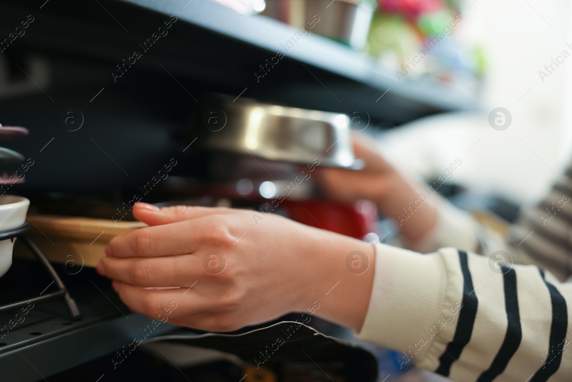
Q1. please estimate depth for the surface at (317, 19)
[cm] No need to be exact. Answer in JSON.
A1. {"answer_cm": 49}

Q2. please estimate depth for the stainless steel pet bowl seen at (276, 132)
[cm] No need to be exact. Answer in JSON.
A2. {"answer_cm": 44}

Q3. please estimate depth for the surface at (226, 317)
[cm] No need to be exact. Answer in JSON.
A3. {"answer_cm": 30}

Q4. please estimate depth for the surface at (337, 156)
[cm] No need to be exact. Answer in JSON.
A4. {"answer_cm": 48}

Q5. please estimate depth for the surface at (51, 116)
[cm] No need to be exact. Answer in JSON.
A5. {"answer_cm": 43}

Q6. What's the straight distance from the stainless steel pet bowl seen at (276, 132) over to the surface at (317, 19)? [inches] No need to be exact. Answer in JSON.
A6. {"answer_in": 6}

